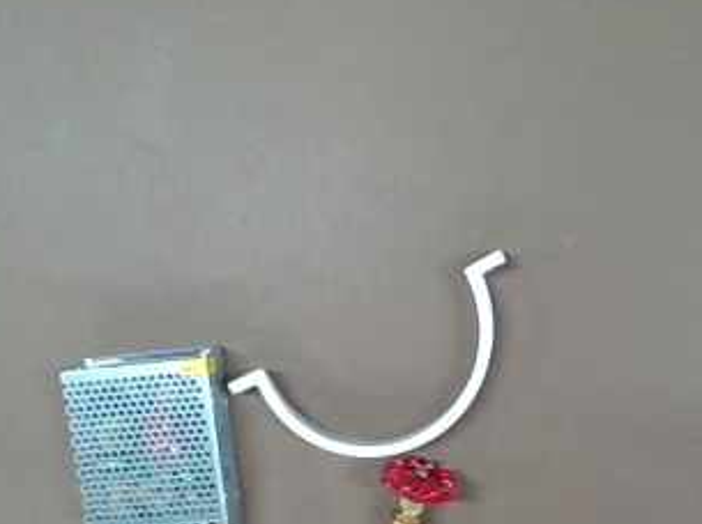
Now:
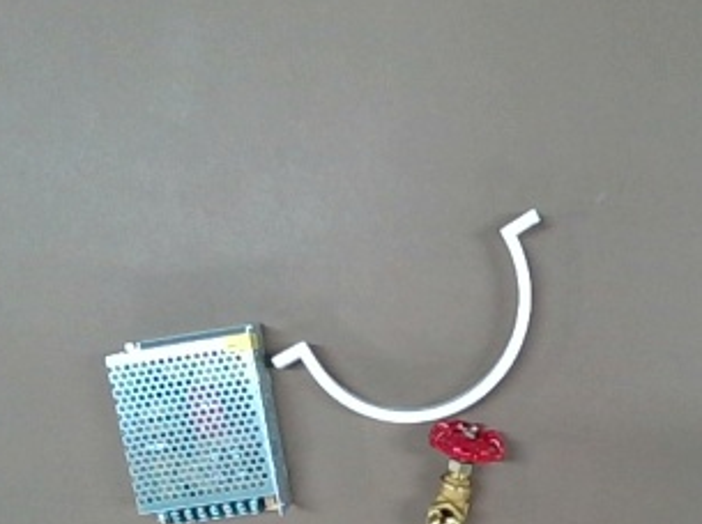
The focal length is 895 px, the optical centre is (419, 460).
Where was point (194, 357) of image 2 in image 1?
[149, 378]
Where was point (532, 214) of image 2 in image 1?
[499, 255]
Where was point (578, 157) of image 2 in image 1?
[550, 198]
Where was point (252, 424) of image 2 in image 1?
[203, 449]
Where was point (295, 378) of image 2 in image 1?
[252, 404]
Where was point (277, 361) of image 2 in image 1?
[233, 387]
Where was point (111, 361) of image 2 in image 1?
[66, 378]
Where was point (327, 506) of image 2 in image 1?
out of view
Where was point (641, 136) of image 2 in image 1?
[614, 181]
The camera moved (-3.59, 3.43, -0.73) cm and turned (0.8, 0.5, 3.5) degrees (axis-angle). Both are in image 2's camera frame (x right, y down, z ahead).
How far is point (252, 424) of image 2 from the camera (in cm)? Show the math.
Match in image 1: (203, 449)
Lens distortion: small
With the camera's turn undone = (203, 449) rotated by (-0.8, -0.5, -3.5) degrees = (195, 475)
Disparity in x = 195 − 252 = -57 px
Pixels from centre = 195 − 419 = -224 px
Depth = (focal length × move right − pixels from centre × move ahead) / disparity = (895 × (-3.59) − (-224) × (-0.73)) / (-57) = (-3213.05 − 163.52) / (-57) = -3376.57 / (-57) = 59.2 cm
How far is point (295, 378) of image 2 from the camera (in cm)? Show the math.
Match in image 1: (252, 404)
Lens distortion: small
With the camera's turn undone = (252, 404) rotated by (-0.8, -0.5, -3.5) degrees = (241, 427)
Disparity in x = 241 − 295 = -54 px
Pixels from centre = 241 − 419 = -178 px
Depth = (focal length × move right − pixels from centre × move ahead) / disparity = (895 × (-3.59) − (-178) × (-0.73)) / (-54) = (-3213.05 − 129.94) / (-54) = -3342.99 / (-54) = 61.9 cm
